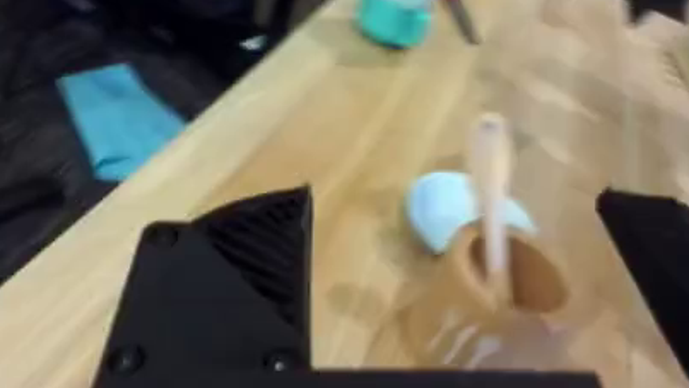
Q: Estimate depth: point [546, 4]. Report lengths in m. Return JSON.
A: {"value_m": 0.7}
Q: Estimate depth: point [11, 141]. Report lengths in m. Return JSON.
A: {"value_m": 1.5}
Q: Estimate depth: point [503, 43]. Report lengths in m. Return JSON.
A: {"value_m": 0.6}
Q: Estimate depth: point [217, 77]. Report lengths in m. Return JSON.
A: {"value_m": 1.9}
Q: Estimate depth: point [94, 180]. Report lengths in m. Return JSON.
A: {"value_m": 1.4}
Q: Estimate depth: point [180, 72]. Report lengths in m. Return JSON.
A: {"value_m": 1.9}
Q: Estimate the distance that separates point [503, 43] and point [94, 180]. Report lengths in m. Return JSON.
A: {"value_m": 1.1}
